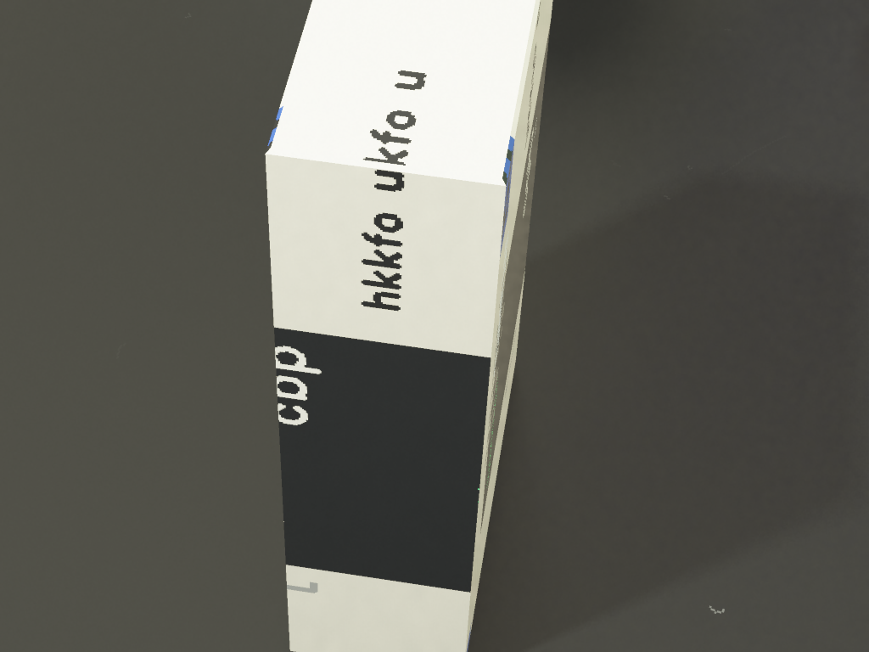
- Estimate how far the spot at pixel column 535, row 143 lies from the spot at pixel column 492, row 42 in the physical scene. Round it.
- 9 cm
- I want to know how far the spot at pixel column 492, row 42 is from the camera. Round it.
- 33 cm
- How far is the spot at pixel column 13, row 580 from me, looking through this camera? Round it.
- 44 cm
